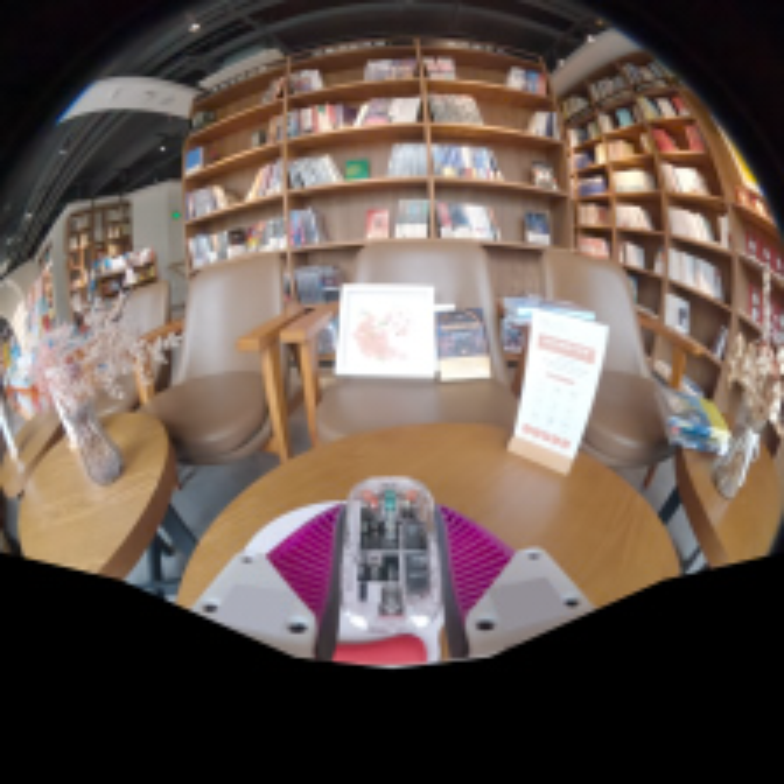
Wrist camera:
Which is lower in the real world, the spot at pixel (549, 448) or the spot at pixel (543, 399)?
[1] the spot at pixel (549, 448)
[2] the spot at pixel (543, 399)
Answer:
[1] the spot at pixel (549, 448)
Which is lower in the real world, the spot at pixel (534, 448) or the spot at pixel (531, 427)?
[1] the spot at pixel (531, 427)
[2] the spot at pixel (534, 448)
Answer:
[2] the spot at pixel (534, 448)
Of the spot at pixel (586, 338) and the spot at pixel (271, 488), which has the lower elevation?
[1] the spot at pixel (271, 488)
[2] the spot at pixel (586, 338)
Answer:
[1] the spot at pixel (271, 488)
